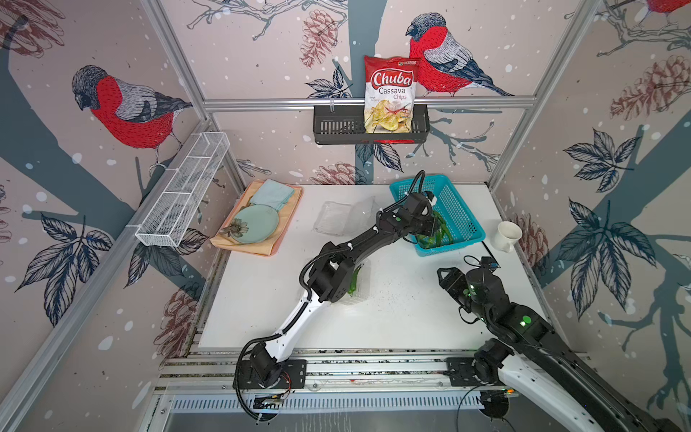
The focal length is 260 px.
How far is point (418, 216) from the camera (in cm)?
79.3
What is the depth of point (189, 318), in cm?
88.1
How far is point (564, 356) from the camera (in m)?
0.483
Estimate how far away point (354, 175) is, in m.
1.230
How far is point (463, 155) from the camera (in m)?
1.147
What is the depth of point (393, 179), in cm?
125.1
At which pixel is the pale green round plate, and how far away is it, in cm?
(262, 221), 108.6 cm
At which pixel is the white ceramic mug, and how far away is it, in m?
(507, 232), 0.964 m
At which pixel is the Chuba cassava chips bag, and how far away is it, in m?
(389, 106), 0.874 m
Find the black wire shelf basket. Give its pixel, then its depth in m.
(332, 126), 0.949 m
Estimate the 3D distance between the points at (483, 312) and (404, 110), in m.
0.632
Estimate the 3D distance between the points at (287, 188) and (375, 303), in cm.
64.4
